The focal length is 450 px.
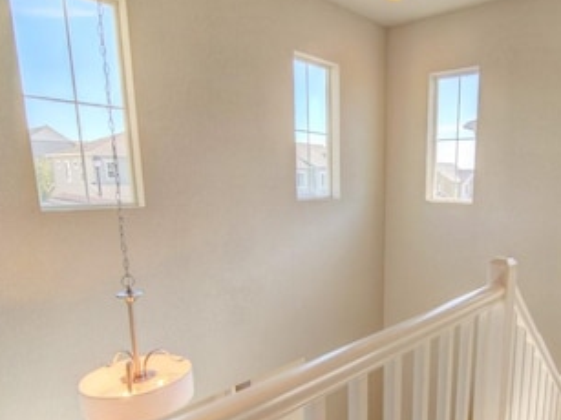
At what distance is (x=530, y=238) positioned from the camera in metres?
3.48

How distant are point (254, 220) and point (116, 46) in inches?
56.1

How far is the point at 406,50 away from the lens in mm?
4546

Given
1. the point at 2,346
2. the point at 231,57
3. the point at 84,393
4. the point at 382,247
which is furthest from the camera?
the point at 382,247

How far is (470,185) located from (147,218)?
2744 mm

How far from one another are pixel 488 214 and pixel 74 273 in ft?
10.5

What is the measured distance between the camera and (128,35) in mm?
3286

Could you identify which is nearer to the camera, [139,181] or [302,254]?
[139,181]

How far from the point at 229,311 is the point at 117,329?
817mm

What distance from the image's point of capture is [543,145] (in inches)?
134

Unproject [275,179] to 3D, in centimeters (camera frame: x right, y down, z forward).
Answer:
(2, -22, 396)

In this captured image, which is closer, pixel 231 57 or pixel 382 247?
pixel 231 57

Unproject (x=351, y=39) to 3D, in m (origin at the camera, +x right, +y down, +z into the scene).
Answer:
(0.74, -1.56, 4.45)

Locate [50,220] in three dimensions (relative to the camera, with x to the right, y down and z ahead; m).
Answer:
(-1.24, 0.10, 3.02)

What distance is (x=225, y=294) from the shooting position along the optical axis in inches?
146

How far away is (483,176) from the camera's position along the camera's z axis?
152 inches

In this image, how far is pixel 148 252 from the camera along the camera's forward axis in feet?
10.9

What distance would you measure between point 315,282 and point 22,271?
2237 millimetres

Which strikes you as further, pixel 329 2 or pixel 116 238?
pixel 329 2

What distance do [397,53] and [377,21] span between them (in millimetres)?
347

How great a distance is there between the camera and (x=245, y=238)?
3.81 m

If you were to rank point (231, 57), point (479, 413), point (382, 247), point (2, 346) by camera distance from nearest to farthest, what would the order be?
point (479, 413)
point (2, 346)
point (231, 57)
point (382, 247)

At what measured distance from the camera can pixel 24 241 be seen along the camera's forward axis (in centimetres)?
294
